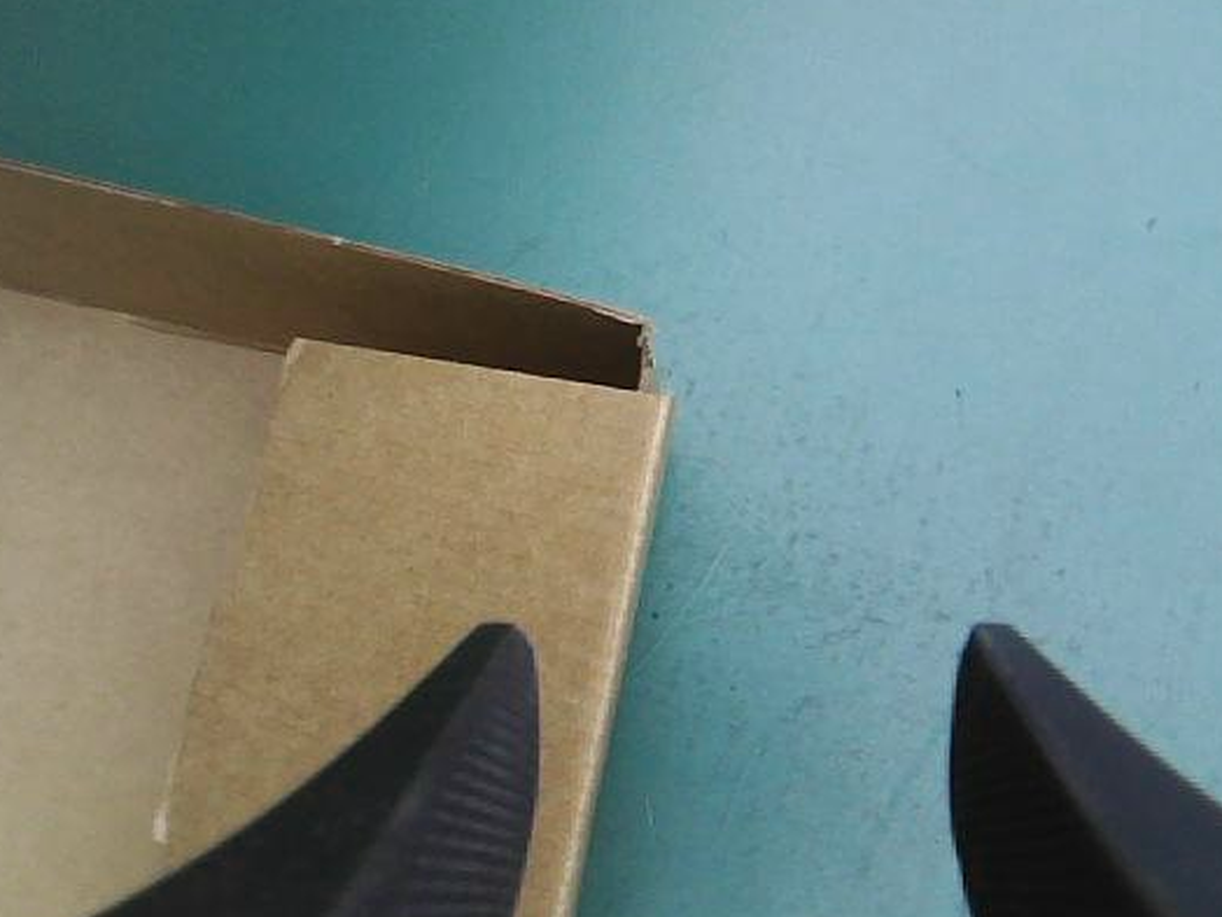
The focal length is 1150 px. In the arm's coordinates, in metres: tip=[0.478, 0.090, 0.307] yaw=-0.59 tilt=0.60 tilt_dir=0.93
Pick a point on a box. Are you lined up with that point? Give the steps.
Box: pixel (399, 446)
Spot straight below the gripper: (694, 692)
Gap right in the picture ≈ -0.063 m
Gap up in the picture ≈ 0.048 m
Picture right, in the arm's axes = (cos(yaw), sin(yaw)) = (cos(-0.59), sin(-0.59)) = (0.831, -0.556)
Picture up, in the arm's axes = (-sin(yaw), cos(yaw)) = (0.556, 0.831)
Move = gap right · picture right + gap up · picture up = -0.063 · (0.831, -0.556) + 0.048 · (0.556, 0.831) = (-0.026, 0.075) m
Goal = tip + move = (0.478, 0.090) + (-0.026, 0.075) = (0.452, 0.165) m
Length of the move = √((-0.026)² + 0.075²) = 0.079 m
Lined up (within 0.02 m)? 0.079 ≥ 0.02, so no
